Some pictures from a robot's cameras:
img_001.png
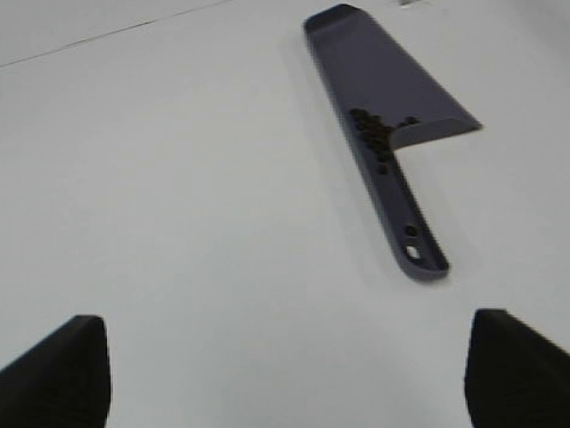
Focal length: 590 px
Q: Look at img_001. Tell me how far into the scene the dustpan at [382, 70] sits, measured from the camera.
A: around 58.3 centimetres
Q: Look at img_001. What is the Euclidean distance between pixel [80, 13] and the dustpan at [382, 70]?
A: around 39.1 centimetres
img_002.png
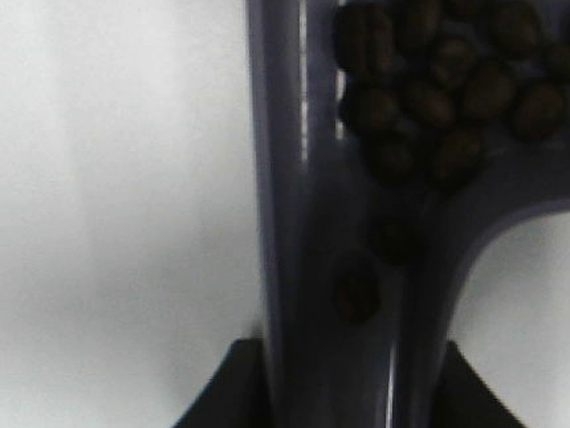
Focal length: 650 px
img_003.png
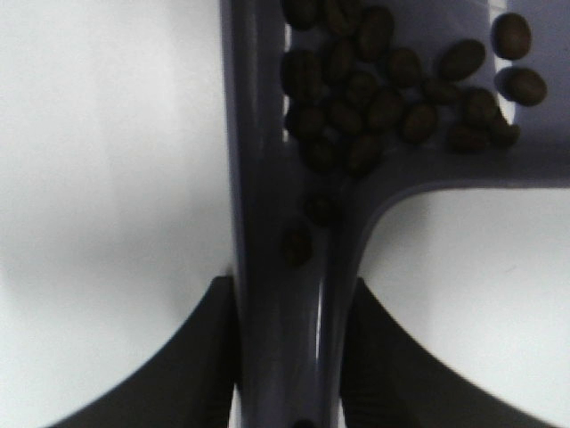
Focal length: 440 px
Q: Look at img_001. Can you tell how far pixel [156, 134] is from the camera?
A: around 56.9 centimetres
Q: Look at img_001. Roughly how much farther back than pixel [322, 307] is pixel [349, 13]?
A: around 21.7 centimetres
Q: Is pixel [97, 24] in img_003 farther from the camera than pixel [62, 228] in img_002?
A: no
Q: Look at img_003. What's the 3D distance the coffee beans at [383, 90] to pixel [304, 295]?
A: around 6.4 centimetres
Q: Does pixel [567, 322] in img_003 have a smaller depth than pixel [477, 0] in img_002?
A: no
